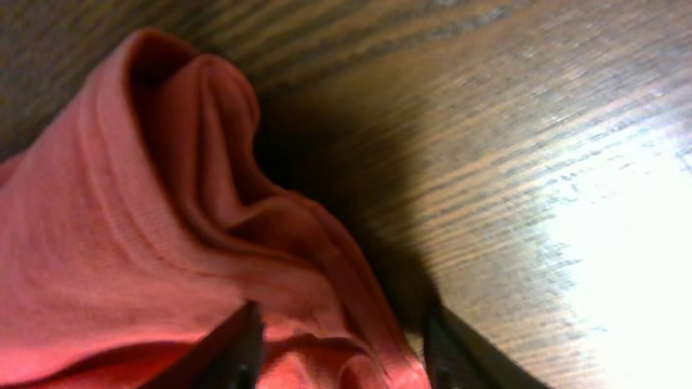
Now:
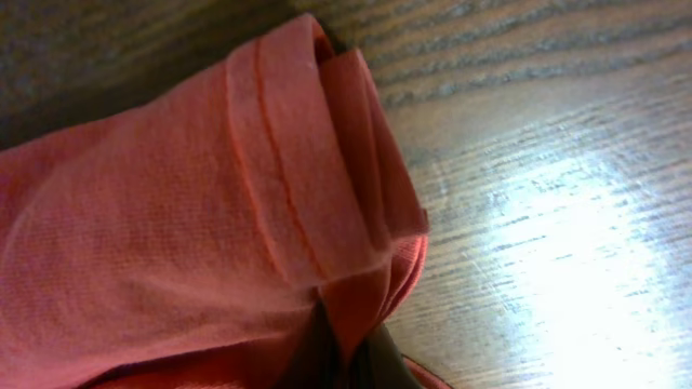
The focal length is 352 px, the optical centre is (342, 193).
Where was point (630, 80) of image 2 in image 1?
[494, 37]
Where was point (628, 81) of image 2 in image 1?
[492, 38]
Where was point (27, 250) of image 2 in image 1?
out of view
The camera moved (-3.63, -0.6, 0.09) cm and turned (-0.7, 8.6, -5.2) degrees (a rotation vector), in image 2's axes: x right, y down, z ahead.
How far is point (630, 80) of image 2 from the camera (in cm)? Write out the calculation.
Match in image 1: (494, 37)
Lens distortion: small
With the camera's turn undone = (494, 37) rotated by (0.7, -8.6, 5.2) degrees = (448, 52)
Disparity in x = 448 - 630 = -182 px
Pixels from centre = 448 - 342 = 106 px
Depth = (focal length · move right - pixels from centre · move ahead) / disparity = (352 · (-3.63) - 106 · 0.09) / (-182) = (-1277.76 - 9.54) / (-182) = -1287.3 / (-182) = 7.1 cm
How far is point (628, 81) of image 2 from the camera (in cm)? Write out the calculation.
Match in image 1: (492, 38)
Lens distortion: small
With the camera's turn undone = (492, 38) rotated by (0.7, -8.6, 5.2) degrees = (446, 52)
Disparity in x = 446 - 628 = -182 px
Pixels from centre = 446 - 342 = 104 px
Depth = (focal length · move right - pixels from centre · move ahead) / disparity = (352 · (-3.63) - 104 · 0.09) / (-182) = (-1277.76 - 9.36) / (-182) = -1287.12 / (-182) = 7.1 cm
